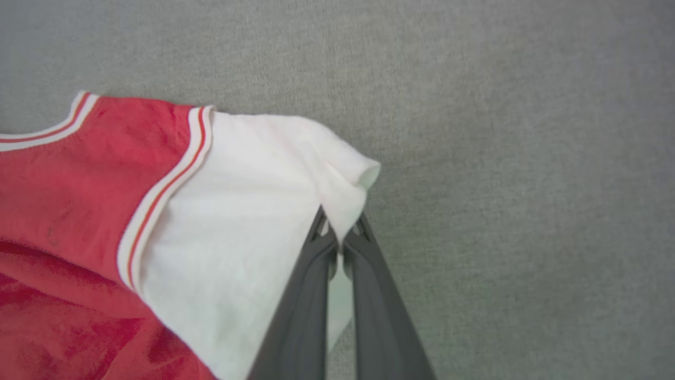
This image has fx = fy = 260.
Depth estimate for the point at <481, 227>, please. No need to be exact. Somewhere near 13 cm.
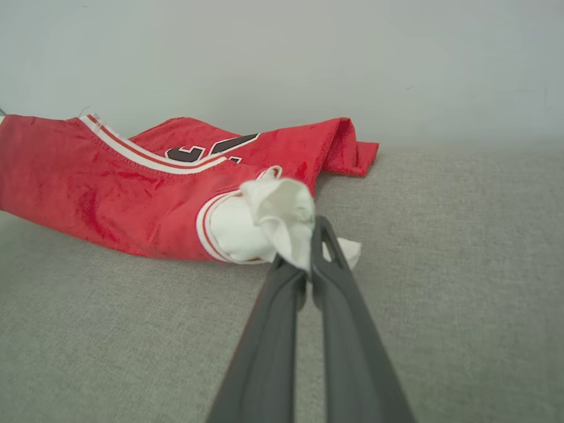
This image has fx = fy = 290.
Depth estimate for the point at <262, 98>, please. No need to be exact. Somewhere near 48 cm.
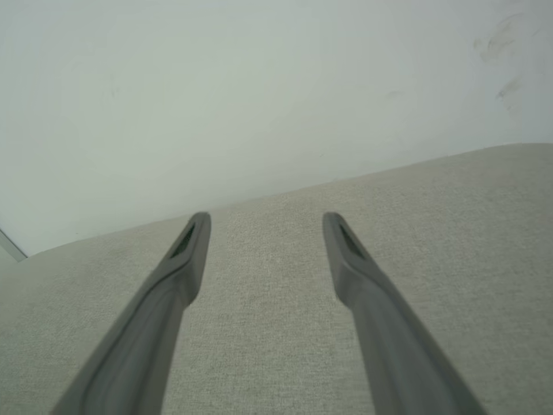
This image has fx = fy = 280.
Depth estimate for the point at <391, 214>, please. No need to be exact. Somewhere near 34 cm.
